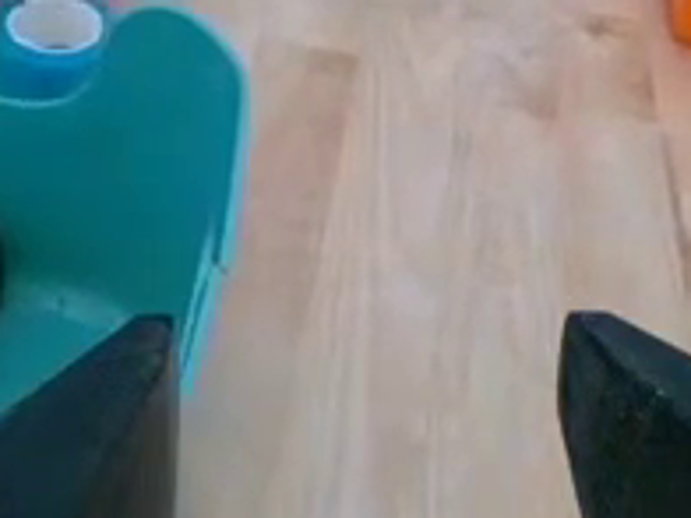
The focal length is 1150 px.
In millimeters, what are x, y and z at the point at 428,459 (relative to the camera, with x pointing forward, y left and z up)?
(373, -25, -63)

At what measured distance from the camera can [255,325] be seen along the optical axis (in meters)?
0.40

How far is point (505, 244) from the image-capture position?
1.488 ft

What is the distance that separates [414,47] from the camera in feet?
1.78

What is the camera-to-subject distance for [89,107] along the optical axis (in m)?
0.35

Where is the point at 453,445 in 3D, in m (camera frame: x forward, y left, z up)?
(0.379, -0.034, -0.059)

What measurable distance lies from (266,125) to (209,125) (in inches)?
6.58

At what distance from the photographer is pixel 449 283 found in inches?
17.03

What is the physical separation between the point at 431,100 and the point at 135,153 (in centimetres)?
19.9

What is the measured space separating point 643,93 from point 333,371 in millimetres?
238

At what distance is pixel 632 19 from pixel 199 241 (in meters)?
0.34

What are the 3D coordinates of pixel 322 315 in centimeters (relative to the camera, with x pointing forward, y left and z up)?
(41.2, 0.9, -1.9)

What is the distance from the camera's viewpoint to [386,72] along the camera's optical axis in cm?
52.6

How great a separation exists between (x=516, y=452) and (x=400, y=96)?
0.630 feet

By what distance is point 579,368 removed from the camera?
104 mm

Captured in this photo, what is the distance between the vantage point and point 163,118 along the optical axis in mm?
336

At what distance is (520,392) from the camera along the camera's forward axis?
40.0cm

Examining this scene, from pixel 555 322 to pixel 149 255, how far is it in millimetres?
153
